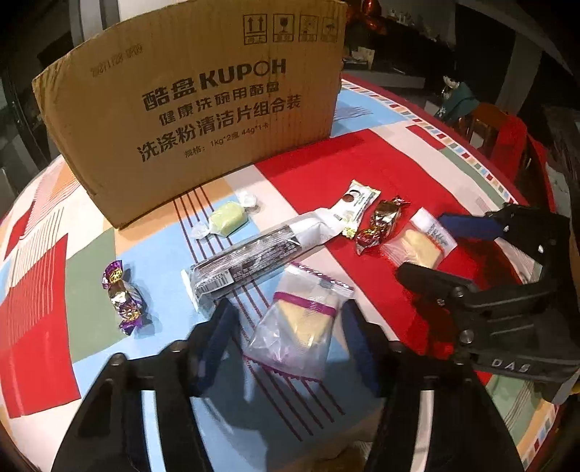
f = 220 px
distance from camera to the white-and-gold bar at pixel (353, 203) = 15cm
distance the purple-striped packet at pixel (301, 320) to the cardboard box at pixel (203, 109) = 15cm
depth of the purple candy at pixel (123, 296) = 11cm
